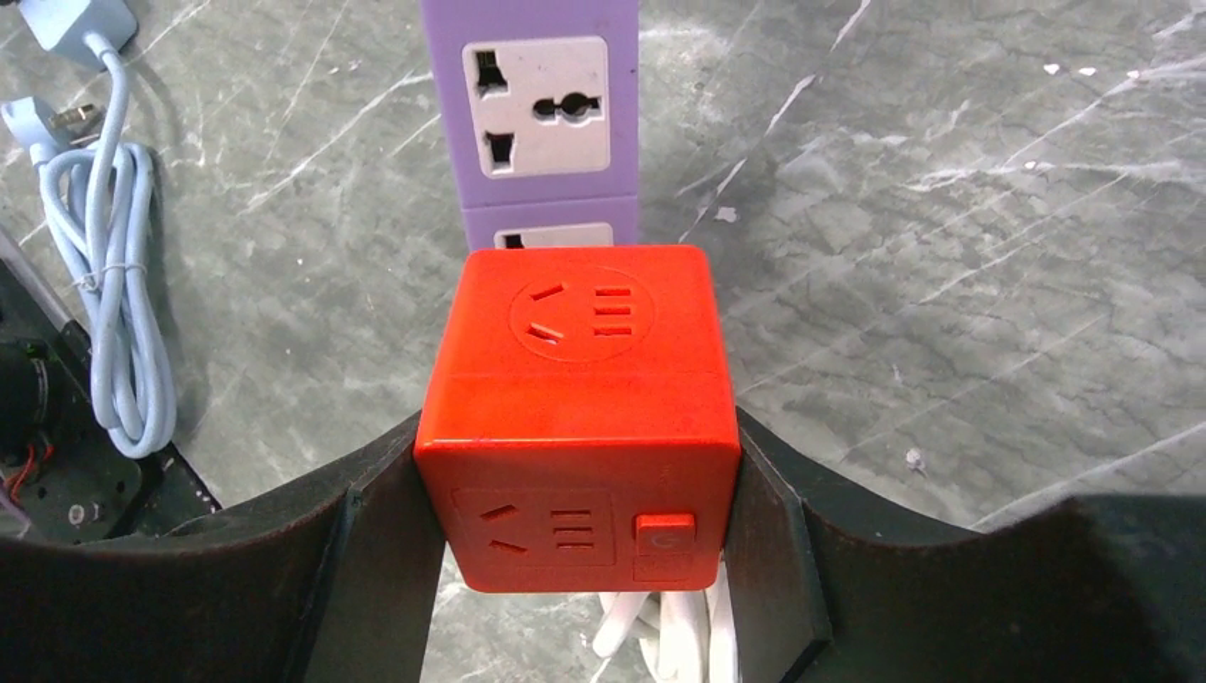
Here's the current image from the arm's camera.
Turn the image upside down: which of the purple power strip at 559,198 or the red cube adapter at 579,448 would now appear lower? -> the purple power strip
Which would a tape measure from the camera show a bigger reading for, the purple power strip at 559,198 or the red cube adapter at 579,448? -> the purple power strip
